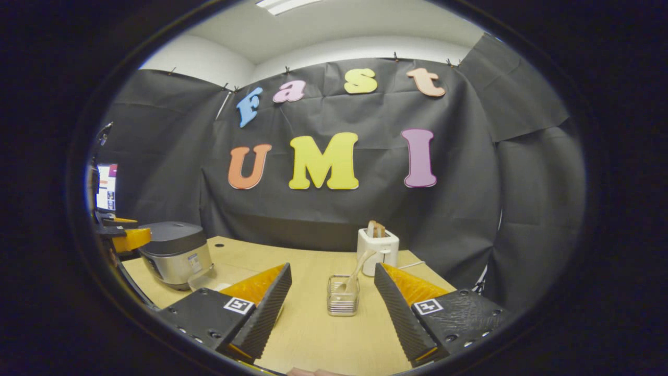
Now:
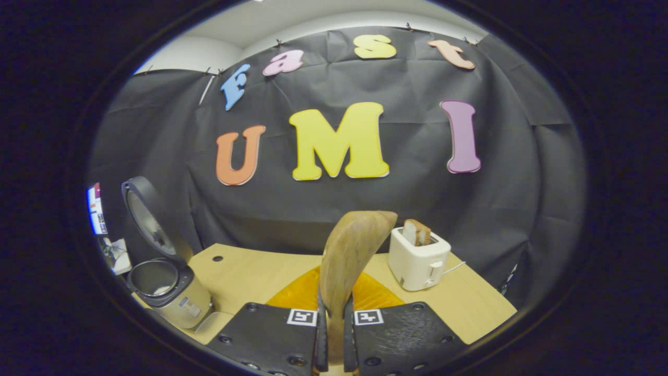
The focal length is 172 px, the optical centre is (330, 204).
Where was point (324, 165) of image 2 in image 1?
[312, 178]
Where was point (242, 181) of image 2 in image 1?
[249, 187]
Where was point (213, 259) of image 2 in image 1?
[215, 245]
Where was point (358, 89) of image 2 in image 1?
[342, 121]
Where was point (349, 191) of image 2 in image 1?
[329, 199]
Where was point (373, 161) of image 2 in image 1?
[347, 177]
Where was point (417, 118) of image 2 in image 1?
[384, 144]
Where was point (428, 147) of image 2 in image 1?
[390, 167]
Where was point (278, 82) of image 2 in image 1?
[284, 110]
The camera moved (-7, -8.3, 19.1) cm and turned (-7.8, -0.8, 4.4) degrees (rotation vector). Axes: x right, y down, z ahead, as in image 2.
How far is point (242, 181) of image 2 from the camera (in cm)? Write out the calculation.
In image 1: (249, 187)
Lens distortion: too large to triangulate
Depth ≈ 69.4 cm
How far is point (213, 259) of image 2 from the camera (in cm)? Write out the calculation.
In image 1: (215, 245)
Lens distortion: too large to triangulate
Depth ≈ 62.2 cm
